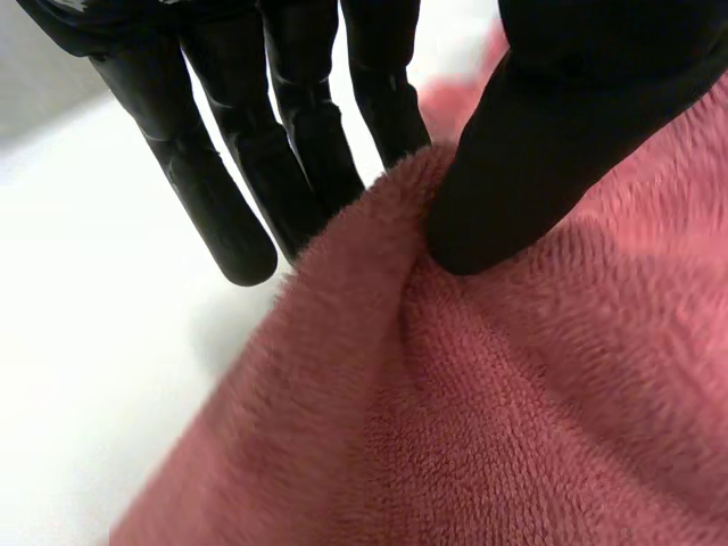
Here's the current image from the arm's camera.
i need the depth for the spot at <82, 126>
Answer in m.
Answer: 0.541 m
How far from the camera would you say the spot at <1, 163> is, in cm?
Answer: 51.4 cm
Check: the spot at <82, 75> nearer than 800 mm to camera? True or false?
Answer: True
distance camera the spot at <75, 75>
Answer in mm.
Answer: 578 mm
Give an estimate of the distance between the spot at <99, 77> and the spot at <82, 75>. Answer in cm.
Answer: 2.0 cm
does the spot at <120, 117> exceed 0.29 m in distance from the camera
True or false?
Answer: True
